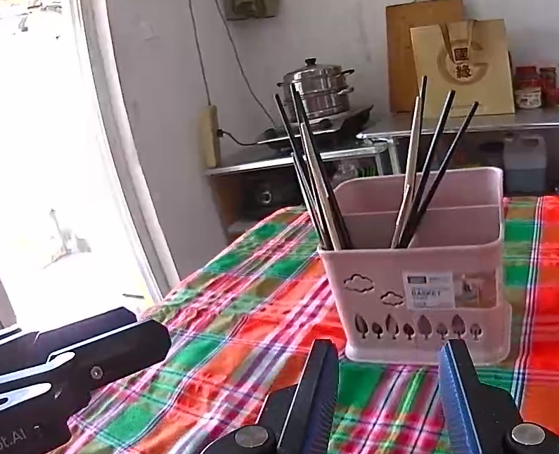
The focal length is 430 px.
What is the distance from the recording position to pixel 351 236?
0.372m

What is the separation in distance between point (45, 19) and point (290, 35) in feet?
4.816

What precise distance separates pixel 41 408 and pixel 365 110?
155.9 centimetres

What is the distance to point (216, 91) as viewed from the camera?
1682mm

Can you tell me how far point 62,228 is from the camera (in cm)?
374.6

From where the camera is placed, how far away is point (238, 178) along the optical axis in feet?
5.729

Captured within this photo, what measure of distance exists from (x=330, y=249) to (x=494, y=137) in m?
1.320

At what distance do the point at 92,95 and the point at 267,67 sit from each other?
83.4 centimetres

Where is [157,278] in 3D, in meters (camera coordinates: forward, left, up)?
(1.607, 0.471, -0.189)

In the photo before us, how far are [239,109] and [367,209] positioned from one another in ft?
4.875

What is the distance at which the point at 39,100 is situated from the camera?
6.912 ft

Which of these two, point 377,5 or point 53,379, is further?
point 377,5

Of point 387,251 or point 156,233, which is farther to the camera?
point 156,233

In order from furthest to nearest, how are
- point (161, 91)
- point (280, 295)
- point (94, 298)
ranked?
point (94, 298) → point (161, 91) → point (280, 295)

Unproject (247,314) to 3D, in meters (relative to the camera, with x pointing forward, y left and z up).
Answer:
(0.489, 0.038, -0.098)

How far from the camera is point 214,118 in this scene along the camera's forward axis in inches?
64.82

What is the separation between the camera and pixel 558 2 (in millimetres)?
1162

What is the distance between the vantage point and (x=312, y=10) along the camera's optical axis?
168.7cm

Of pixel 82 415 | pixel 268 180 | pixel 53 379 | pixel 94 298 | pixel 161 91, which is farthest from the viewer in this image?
pixel 94 298

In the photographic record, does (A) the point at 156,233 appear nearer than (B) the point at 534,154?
No

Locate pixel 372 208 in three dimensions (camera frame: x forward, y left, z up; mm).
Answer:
(400, -87, 18)

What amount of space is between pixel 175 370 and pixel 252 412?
119mm

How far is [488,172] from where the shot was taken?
0.338 meters
